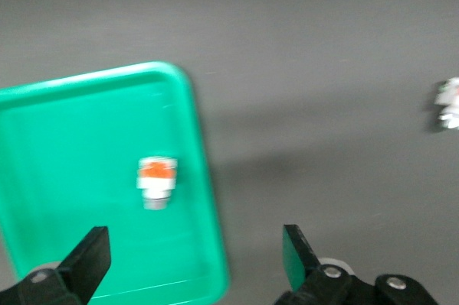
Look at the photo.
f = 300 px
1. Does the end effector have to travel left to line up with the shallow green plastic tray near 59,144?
Yes.
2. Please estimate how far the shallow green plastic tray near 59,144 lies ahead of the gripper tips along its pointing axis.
Roughly 21.7 centimetres ahead of the tips.
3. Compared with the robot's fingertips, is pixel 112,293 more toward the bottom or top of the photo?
Pixel 112,293 is closer to the bottom edge than the robot's fingertips.
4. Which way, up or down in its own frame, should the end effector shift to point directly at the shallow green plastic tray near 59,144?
You'd move up.
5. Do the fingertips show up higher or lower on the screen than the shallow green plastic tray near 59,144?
In the camera image, the fingertips appear lower than the shallow green plastic tray near 59,144.
